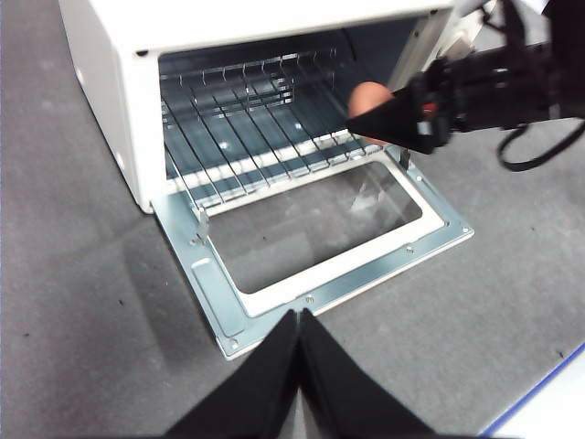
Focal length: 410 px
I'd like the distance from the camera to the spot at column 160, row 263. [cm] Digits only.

39.1

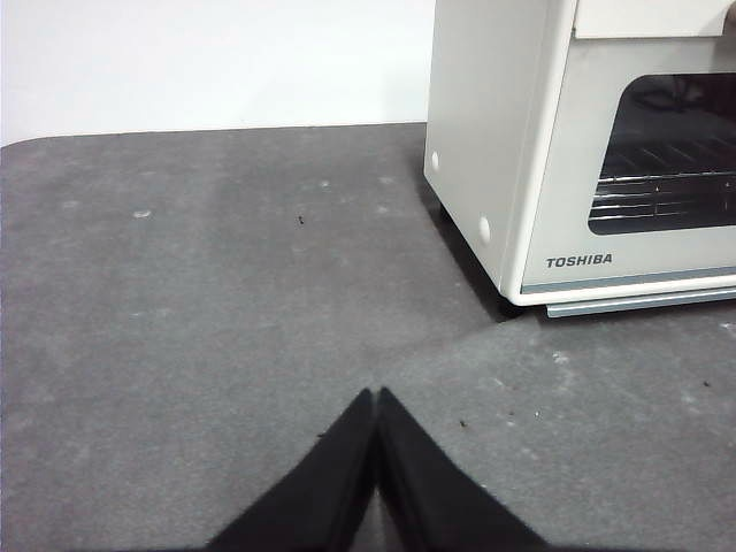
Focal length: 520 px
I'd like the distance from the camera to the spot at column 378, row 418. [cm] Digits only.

10.5

